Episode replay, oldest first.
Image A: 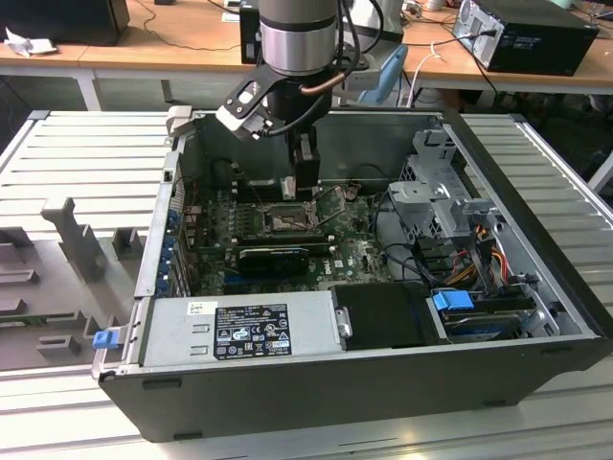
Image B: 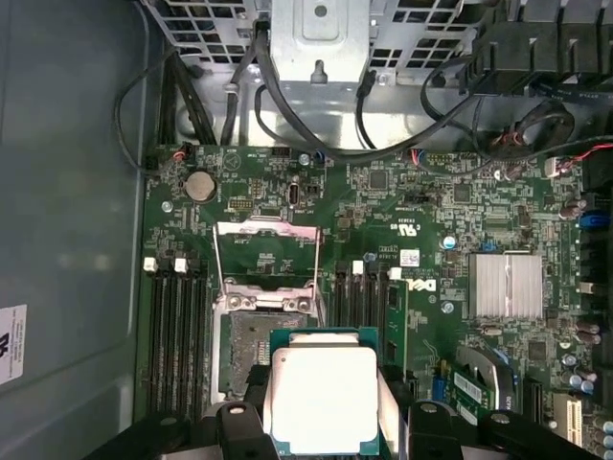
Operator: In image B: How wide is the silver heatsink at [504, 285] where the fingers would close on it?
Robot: 46 millimetres
